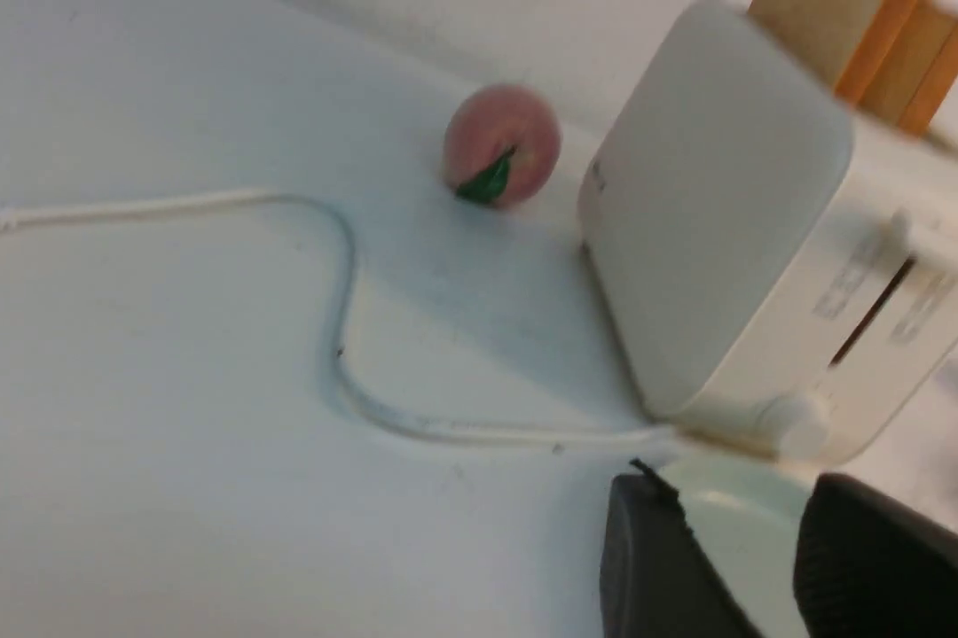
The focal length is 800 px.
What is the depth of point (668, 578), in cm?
8.8
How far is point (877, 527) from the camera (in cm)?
10.0
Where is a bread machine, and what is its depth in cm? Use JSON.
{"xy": [722, 230], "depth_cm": 38.6}
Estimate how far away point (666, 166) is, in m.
0.447
